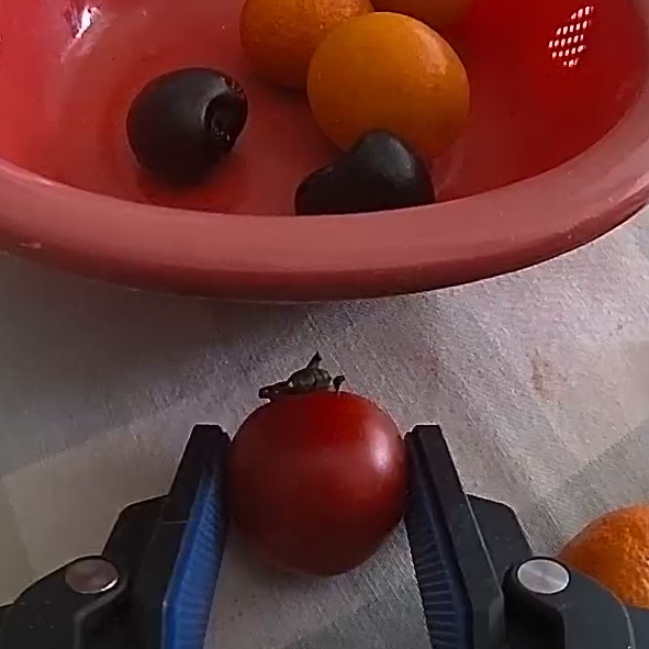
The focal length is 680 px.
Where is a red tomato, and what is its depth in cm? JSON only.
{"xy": [314, 466], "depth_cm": 10.4}
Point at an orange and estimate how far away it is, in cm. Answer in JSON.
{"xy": [381, 69], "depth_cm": 14.8}
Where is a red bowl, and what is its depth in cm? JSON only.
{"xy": [9, 40], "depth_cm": 16.5}
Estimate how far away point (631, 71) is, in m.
0.132
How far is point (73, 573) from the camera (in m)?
0.077
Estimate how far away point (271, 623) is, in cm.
11.1
